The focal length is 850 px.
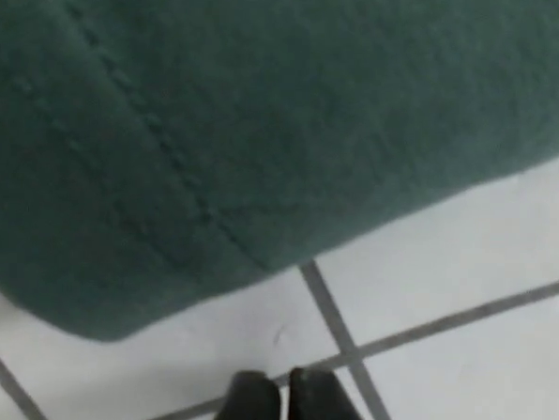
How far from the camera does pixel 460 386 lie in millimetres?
125

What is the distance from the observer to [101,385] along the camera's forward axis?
12.1 cm

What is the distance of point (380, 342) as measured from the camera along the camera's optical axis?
120 mm

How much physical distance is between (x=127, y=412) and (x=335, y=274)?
0.123ft

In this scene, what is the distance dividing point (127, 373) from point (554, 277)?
0.061m

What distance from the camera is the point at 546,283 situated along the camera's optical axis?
11.8 centimetres

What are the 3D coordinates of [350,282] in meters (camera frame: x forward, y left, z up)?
(0.115, -0.010, -0.010)

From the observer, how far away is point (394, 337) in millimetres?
120

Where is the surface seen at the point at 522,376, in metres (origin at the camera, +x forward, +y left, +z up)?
(0.125, -0.036, -0.025)

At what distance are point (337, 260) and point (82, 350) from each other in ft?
0.124

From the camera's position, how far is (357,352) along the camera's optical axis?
4.75 inches

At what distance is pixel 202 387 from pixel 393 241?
35 millimetres

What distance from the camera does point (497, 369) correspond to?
0.408 feet

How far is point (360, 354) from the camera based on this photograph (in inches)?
4.76

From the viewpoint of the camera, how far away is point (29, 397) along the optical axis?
12.1 cm

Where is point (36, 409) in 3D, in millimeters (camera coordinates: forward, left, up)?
(123, 35, -29)
